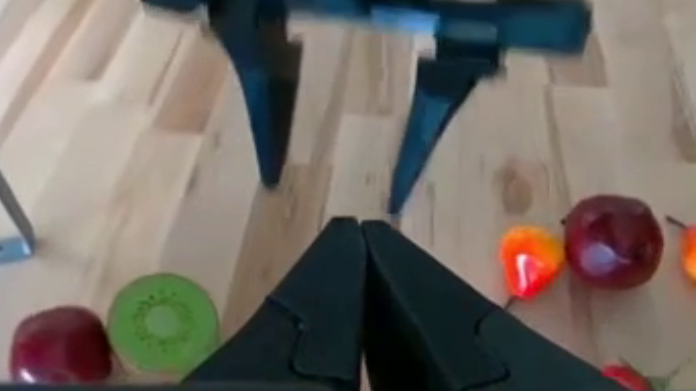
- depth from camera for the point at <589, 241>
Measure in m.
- 0.335 meters from the camera.
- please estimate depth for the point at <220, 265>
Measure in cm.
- That's 36.4 centimeters.
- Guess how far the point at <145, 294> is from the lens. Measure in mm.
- It's roughly 309 millimeters from the lens.
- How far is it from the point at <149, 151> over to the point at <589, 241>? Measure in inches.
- Estimated: 10.4 inches.
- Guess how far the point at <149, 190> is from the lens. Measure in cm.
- 39.7 centimeters, roughly.
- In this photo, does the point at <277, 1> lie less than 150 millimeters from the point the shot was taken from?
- No
